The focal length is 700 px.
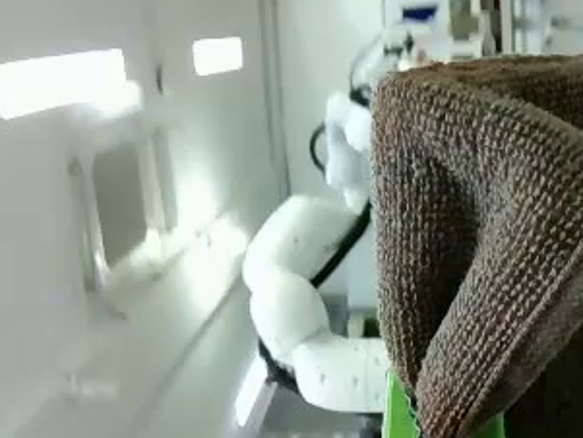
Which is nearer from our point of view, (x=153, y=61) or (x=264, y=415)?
(x=153, y=61)

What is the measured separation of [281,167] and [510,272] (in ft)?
19.969

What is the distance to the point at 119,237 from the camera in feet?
10.826

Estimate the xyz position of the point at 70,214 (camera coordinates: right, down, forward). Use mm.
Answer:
(-936, -16, 2899)

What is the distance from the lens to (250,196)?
535.0cm

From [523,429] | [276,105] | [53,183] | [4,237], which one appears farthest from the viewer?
[276,105]

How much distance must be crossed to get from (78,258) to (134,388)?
77.5cm

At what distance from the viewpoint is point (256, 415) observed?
4.954 metres

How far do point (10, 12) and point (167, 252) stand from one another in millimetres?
1731

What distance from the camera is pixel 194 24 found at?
4358 millimetres

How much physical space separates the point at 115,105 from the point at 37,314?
1146mm

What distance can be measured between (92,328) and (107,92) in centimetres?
108.4

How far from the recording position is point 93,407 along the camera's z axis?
2.926 m

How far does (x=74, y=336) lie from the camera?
9.323 feet

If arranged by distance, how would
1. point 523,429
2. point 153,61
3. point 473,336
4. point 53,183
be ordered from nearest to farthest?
point 473,336 → point 523,429 → point 53,183 → point 153,61

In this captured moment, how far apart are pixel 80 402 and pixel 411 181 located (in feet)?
9.749

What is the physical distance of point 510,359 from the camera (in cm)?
10.7

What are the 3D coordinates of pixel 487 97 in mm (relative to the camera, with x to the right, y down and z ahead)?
(32, -20, 112)

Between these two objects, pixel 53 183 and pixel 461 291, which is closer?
pixel 461 291

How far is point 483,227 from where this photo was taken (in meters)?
0.113

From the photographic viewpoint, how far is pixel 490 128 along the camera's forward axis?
10.9 centimetres

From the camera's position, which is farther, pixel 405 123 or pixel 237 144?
pixel 237 144

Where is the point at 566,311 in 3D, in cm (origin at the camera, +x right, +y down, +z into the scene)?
(4.2, 1.5, 10.4)
